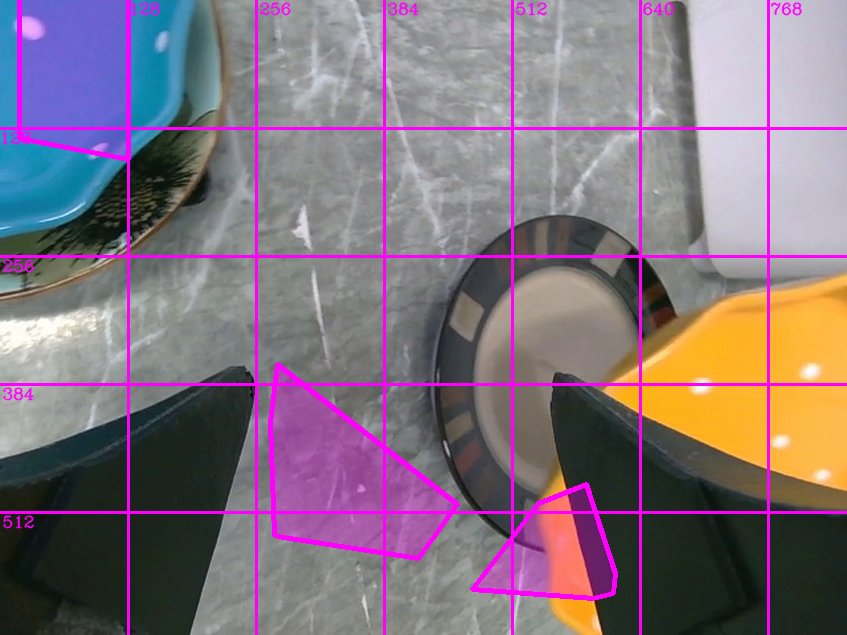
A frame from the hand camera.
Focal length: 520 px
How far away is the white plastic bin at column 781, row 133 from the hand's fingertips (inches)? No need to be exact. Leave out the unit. 16
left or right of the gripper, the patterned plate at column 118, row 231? left
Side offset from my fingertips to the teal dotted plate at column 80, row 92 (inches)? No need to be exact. 4 to the left
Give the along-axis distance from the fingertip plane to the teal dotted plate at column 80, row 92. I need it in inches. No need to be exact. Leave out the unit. 4
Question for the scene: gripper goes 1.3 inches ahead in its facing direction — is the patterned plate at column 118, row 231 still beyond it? yep
